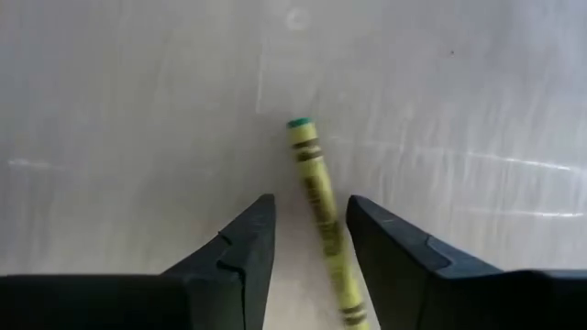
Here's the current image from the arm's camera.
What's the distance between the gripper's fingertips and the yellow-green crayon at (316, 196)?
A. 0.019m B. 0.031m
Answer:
A. 0.019m
